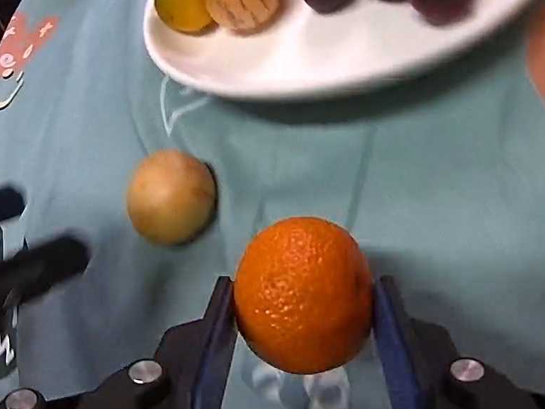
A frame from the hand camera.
Someone named the side of the orange at 303,293 that the tan fruit at 170,196 is on and got it right. Which side did they name, left or right? left
If you index the photo as a matrix with rows counted from the top, does the tan fruit at 170,196 sit in a later row than the orange at 303,293? no
Cutting a taut straight cable from the camera to each object, which object, the tan fruit at 170,196 or the orange at 303,293, gets the longer cable? the tan fruit
Under the convention that brightness falls off with distance from the lens in a depth image, which object shows up more dimly, the tan fruit at 170,196 or the orange at 303,293? the tan fruit
Suppose an object were set at the exact midpoint of the tan fruit at 170,196 and the orange at 303,293. Would it show up left of the tan fruit at 170,196 in the image? no
